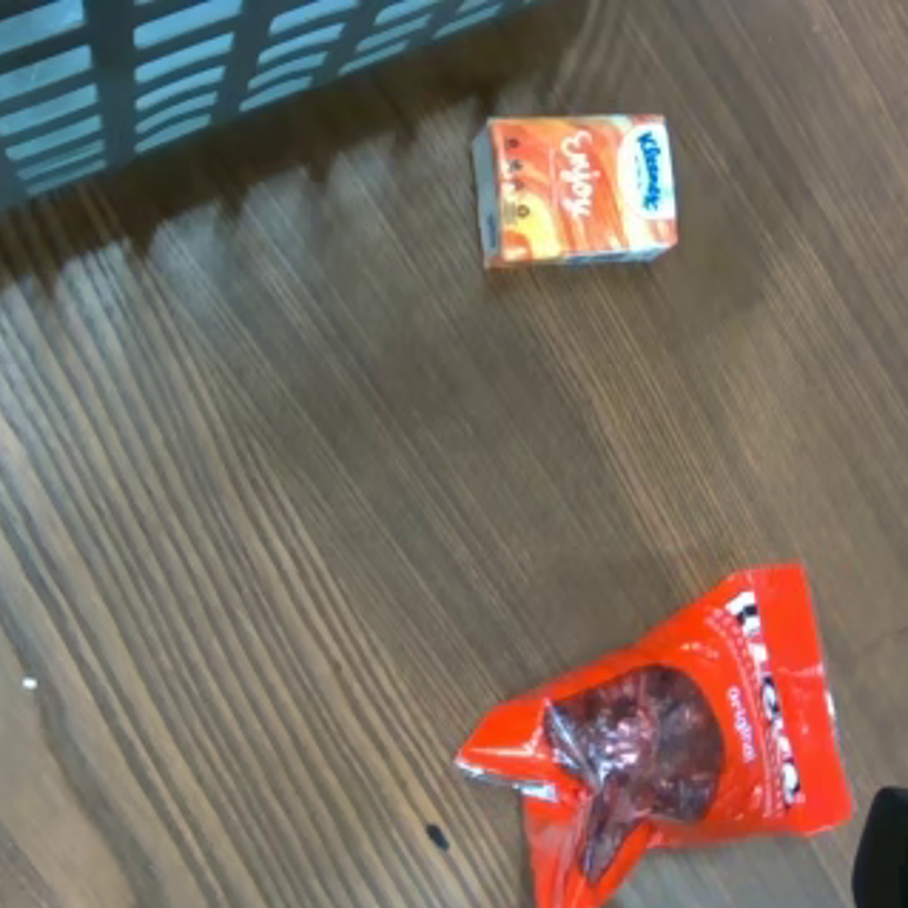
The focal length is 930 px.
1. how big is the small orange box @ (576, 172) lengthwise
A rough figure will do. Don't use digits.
Eight centimetres
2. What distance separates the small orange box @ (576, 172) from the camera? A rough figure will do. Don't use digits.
Thirty-five centimetres
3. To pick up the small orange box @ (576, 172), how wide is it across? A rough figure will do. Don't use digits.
Five centimetres
